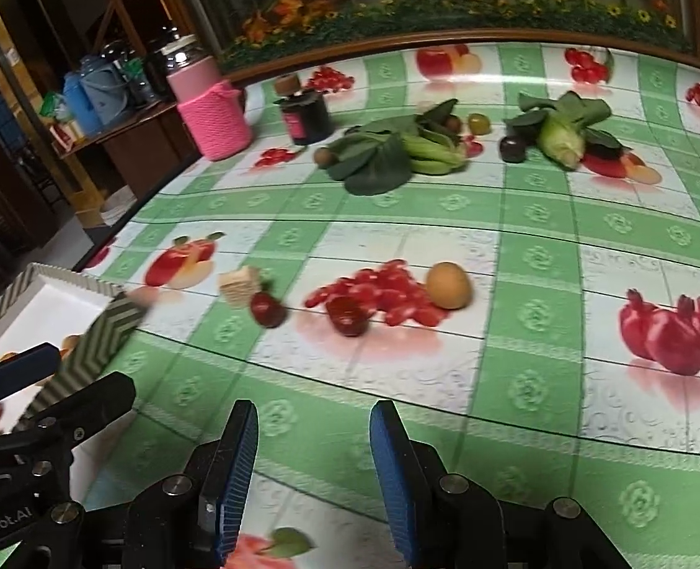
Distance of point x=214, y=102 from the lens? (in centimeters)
44.7 centimeters.

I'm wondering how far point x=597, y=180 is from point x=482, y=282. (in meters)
Somewhere around 0.177 meters.

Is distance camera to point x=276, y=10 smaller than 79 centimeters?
No

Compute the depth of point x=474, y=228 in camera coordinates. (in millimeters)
Looks like 270 millimeters.

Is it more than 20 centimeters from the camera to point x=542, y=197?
Yes

